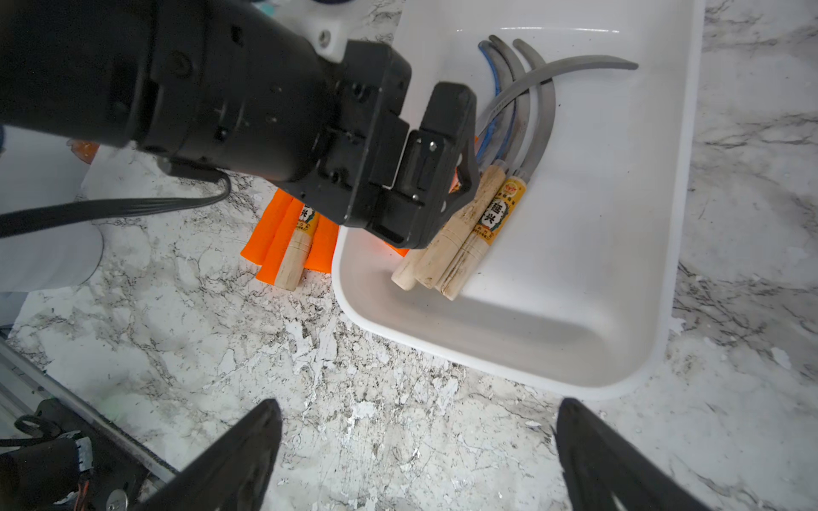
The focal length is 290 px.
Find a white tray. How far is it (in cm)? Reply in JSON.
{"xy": [558, 316], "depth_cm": 26.2}
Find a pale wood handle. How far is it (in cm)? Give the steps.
Pixel: (441, 251)
Edges: (421, 282), (496, 165)
Apparent span = √((496 - 421)² + (282 - 165)²) = 139 px
Real span ≈ 12.8 cm
Distance = focal length · real span / apparent span = 290 · 12.8 / 139 = 26.7 cm
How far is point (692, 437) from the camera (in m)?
0.225
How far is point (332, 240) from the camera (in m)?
0.324
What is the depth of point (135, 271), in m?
0.402
